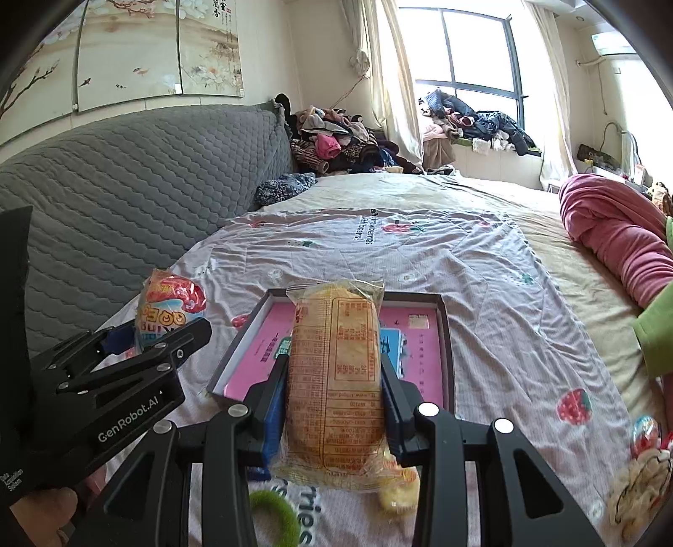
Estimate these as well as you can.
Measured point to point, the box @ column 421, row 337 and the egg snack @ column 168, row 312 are 32.7 cm apart.
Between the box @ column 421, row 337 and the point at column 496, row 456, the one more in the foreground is the point at column 496, row 456.
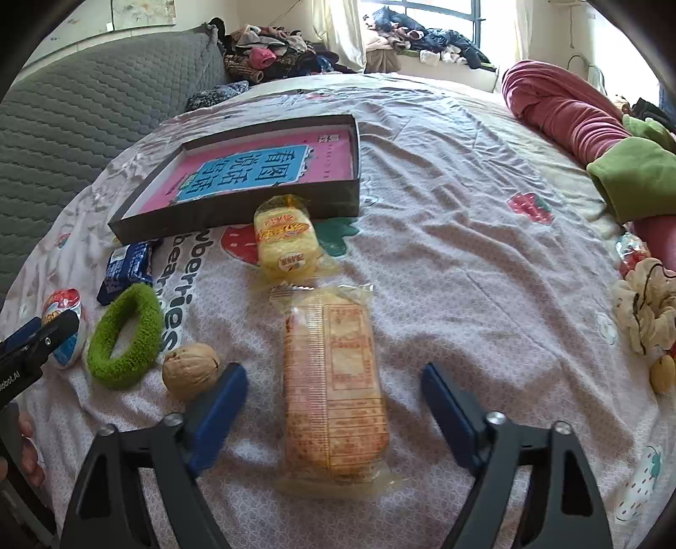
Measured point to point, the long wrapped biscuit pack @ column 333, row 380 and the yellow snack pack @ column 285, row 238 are 10.0 cm apart.
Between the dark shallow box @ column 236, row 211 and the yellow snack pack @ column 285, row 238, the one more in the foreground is the yellow snack pack.
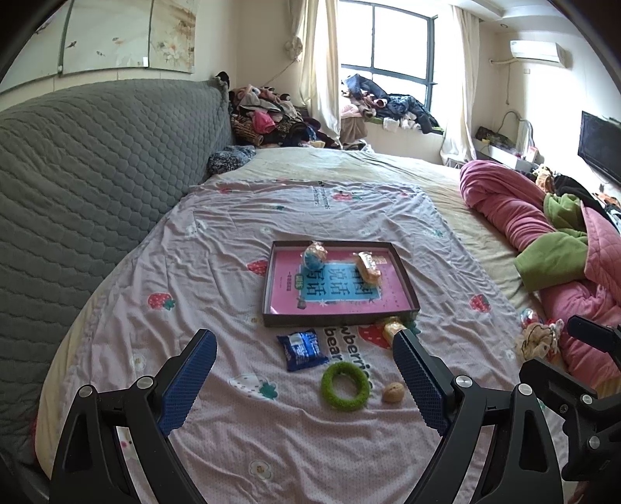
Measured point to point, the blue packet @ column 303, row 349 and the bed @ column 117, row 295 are 44.9 cm apart.
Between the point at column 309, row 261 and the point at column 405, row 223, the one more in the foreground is the point at column 309, row 261.
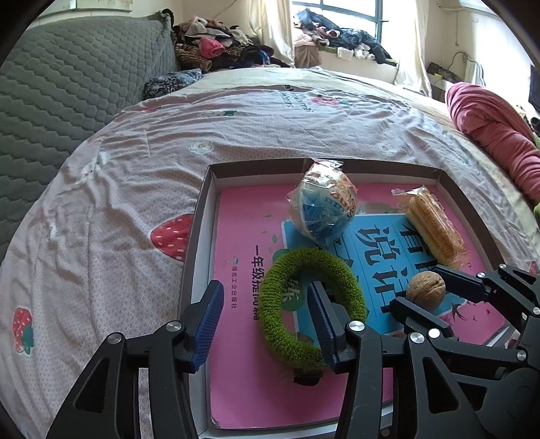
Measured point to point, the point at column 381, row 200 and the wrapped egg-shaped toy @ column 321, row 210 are 11.1 cm apart.
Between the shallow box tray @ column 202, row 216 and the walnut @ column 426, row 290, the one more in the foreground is the walnut.
